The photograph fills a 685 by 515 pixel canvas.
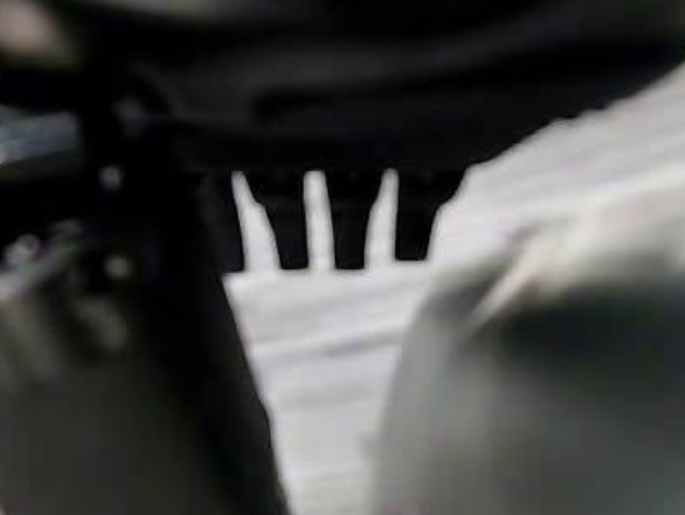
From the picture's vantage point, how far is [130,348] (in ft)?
0.207

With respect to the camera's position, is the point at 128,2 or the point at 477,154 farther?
the point at 477,154

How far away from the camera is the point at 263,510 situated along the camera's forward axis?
8.5cm

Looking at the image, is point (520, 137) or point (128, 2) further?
point (520, 137)

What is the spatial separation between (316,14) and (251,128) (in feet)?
0.054

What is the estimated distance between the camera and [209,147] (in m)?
0.068

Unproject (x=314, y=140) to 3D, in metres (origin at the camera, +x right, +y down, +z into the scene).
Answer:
(-0.004, -0.015, 0.067)

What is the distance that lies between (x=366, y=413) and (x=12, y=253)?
0.578 meters

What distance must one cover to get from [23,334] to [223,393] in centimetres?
2.7

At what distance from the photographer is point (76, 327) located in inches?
2.35

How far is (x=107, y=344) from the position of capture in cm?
6.1

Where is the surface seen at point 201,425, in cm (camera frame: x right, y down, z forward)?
(-2.0, 2.4, 7.2)

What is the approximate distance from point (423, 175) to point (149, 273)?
0.060 m

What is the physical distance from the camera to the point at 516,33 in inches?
2.15

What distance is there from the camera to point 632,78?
61mm

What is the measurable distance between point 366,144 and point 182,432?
4.7 centimetres

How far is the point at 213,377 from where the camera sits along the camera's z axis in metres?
0.073

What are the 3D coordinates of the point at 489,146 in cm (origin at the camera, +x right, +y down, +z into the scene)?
(2.0, -1.5, 7.1)

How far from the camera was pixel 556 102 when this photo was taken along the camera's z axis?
0.063 meters

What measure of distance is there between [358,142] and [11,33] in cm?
3.9
